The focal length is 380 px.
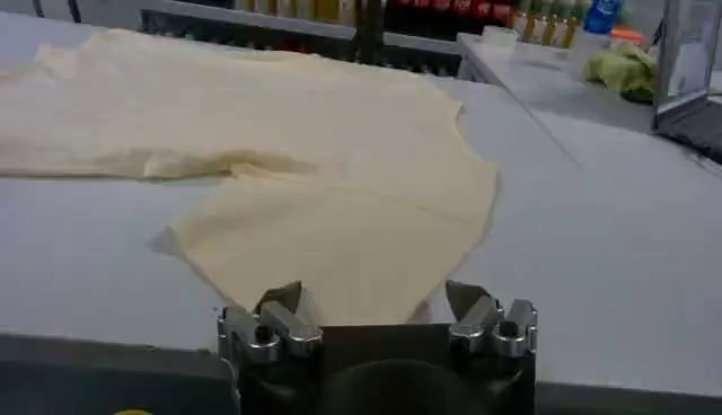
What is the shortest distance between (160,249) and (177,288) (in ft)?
0.110

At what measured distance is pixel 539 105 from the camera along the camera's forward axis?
52.6 centimetres

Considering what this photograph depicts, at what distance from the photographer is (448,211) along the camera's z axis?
0.286 metres

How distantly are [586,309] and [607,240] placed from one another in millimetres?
92

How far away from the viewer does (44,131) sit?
0.962 ft

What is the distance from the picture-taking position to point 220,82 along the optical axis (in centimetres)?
41.6

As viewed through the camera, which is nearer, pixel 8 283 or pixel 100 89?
pixel 8 283

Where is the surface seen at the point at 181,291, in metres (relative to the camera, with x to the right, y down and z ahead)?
(-0.099, 0.041, 0.199)

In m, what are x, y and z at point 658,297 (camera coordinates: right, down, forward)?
(0.200, 0.056, 0.253)

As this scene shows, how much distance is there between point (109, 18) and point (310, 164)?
4.819 feet

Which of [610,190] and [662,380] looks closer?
[662,380]

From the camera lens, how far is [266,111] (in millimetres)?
378

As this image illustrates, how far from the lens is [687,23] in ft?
1.753

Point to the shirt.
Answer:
(340,227)

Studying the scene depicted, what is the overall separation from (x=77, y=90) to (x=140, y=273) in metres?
0.261

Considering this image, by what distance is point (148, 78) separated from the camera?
0.399 metres

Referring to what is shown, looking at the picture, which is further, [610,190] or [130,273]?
[610,190]

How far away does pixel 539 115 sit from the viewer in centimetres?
49.2
